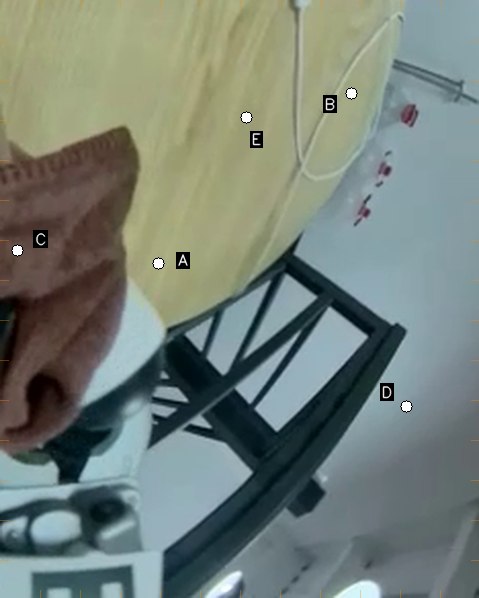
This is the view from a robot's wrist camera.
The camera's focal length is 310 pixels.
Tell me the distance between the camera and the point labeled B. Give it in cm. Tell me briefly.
About 30.8 cm from the camera.

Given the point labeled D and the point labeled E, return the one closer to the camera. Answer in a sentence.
The nearer one is the point labeled E.

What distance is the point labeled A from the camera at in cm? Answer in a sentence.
It's roughly 24.2 cm from the lens.

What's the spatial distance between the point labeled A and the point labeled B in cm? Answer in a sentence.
My estimate is 29.4 cm.

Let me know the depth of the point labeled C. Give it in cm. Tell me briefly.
Depth: 7.9 cm.

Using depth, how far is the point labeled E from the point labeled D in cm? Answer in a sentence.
It's about 221.0 cm.

